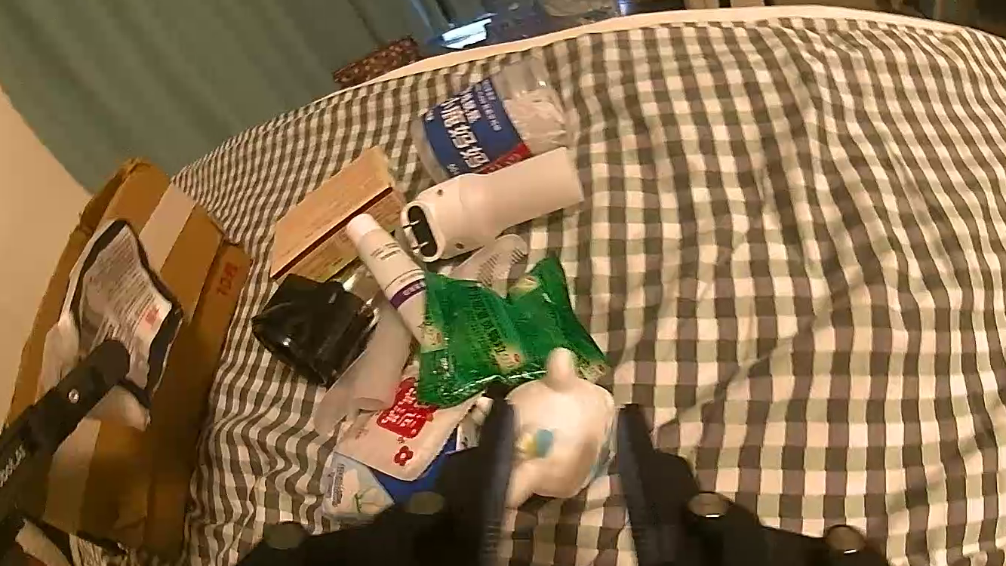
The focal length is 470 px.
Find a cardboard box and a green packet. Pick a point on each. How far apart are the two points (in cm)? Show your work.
Cardboard box: at (312, 247), depth ≈ 26.4 cm
Green packet: at (480, 338), depth ≈ 20.4 cm
Offset in the image plane ≈ 13.3 cm
Depth offset = 26.4 - 20.4 = 6.0 cm
Total distance = √(offset in the image plane² + depth offset²) = √(13.3² + 6.0²) = 14.6 cm
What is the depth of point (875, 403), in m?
0.158
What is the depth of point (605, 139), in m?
0.267
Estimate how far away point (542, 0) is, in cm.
126.5
